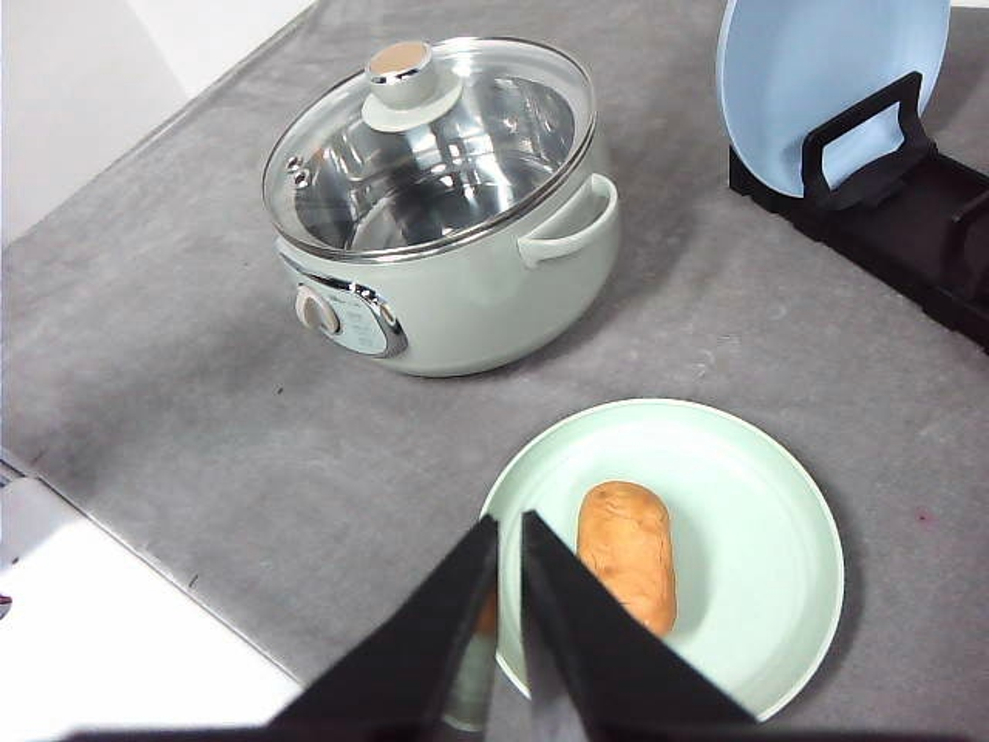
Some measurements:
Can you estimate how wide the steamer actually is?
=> ~0.224 m
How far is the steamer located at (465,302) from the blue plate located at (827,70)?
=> ~0.322 m
